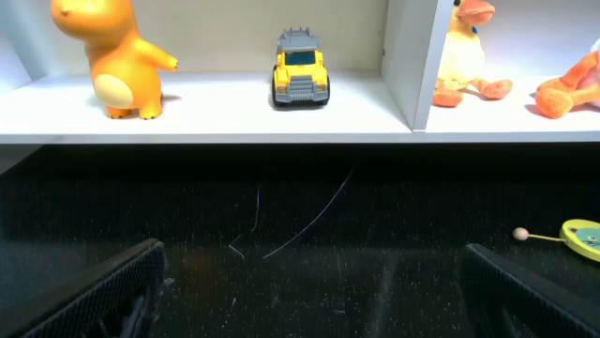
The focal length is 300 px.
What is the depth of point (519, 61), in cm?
42.1
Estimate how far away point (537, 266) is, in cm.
27.2
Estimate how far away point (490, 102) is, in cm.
33.0
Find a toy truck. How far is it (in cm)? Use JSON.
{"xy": [301, 79], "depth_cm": 31.6}
